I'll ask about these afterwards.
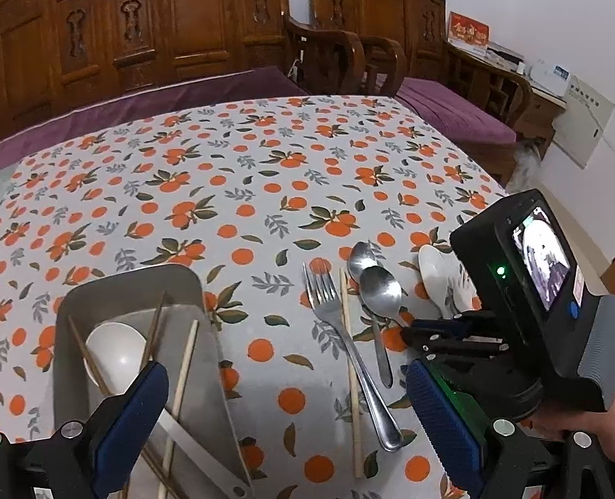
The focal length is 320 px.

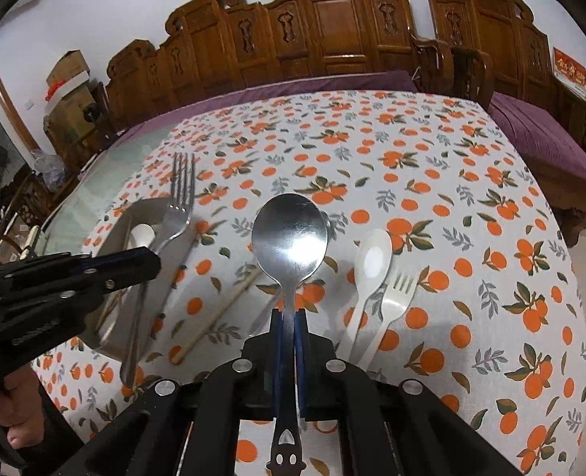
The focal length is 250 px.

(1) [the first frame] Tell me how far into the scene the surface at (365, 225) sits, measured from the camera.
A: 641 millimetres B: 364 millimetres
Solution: B
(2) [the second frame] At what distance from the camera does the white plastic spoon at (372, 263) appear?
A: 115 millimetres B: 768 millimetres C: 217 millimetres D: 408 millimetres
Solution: C
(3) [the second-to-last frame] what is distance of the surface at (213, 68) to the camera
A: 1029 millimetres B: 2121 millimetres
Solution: A
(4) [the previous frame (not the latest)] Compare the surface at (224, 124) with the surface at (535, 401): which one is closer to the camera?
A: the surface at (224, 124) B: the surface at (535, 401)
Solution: B
